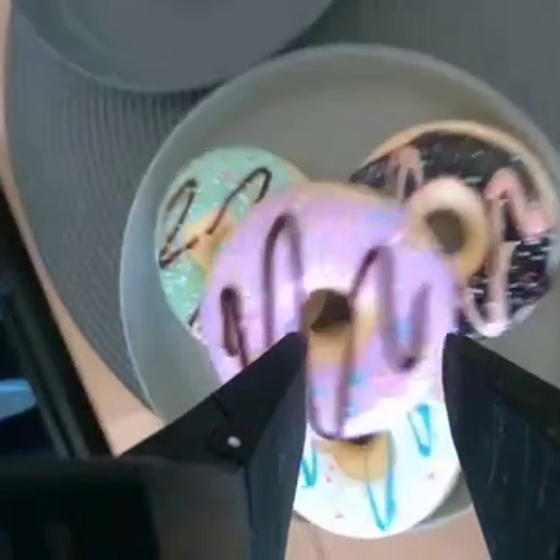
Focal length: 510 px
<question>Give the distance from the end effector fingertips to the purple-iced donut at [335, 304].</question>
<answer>50 mm</answer>
